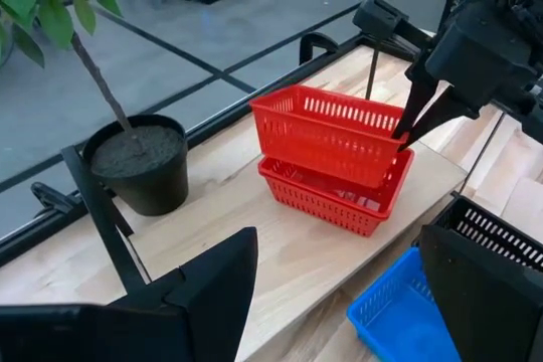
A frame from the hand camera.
How far are you from the tilted red basket at (332, 136)? Measure from the fingertips. Reply in plain English.
Straight-line range from the fingertips to the tilted red basket at (332, 136): 22.1 cm.
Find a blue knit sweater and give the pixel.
I don't see a blue knit sweater.
